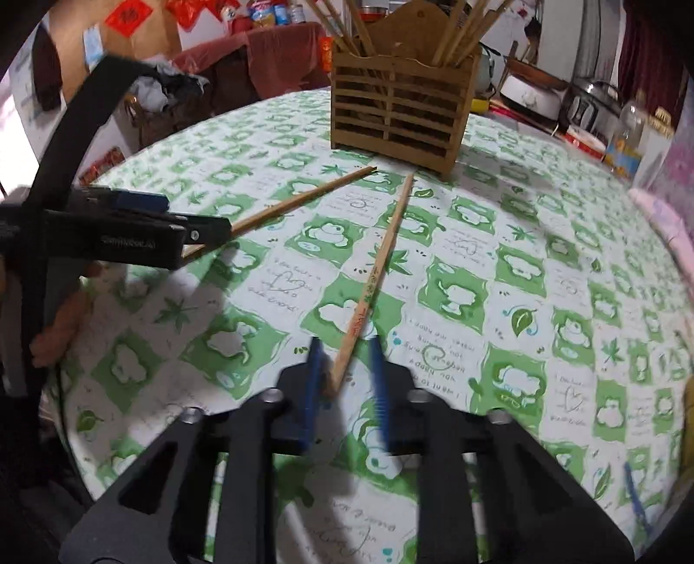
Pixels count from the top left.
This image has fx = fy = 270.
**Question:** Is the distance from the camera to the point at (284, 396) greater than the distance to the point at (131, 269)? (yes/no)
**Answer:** No.

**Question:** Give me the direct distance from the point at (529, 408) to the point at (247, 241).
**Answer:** Close to 204 millimetres.

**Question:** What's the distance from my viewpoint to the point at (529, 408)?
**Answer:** Somewhere near 103 millimetres.

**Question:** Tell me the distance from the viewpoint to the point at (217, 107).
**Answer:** It's about 1760 millimetres away.

